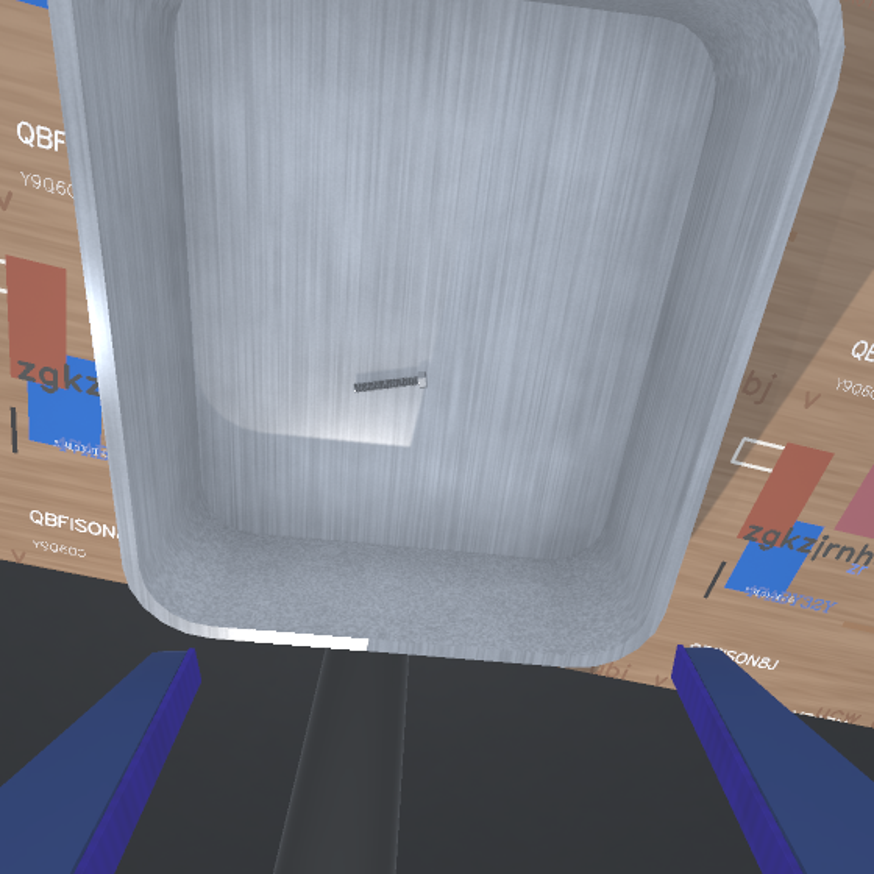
left/right shift for the bolt seen at (394, 383) - Left: 0.6 inches
end effector lateral offset to the spot at pixel (692, 403) - Right: 3.4 inches
the spot at pixel (629, 345) left-right relation to gripper - Right
